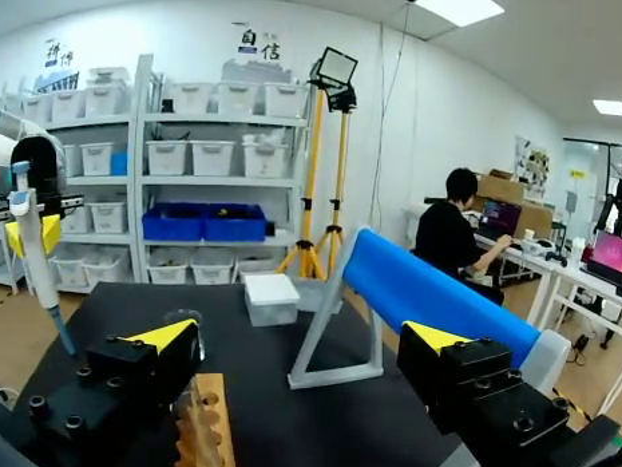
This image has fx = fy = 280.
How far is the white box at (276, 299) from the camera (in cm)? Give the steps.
Physical size ≈ 10.9 cm
Opposite edges: (246, 301), (298, 298)
Apparent size = √((298 - 246)² + (301 - 298)²) = 52 px
Distance = focal length · physical size / apparent size = 280 · 10.9 / 52 = 58.7 cm
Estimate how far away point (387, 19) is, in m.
2.142
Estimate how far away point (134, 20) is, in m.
1.691
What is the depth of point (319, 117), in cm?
173.2
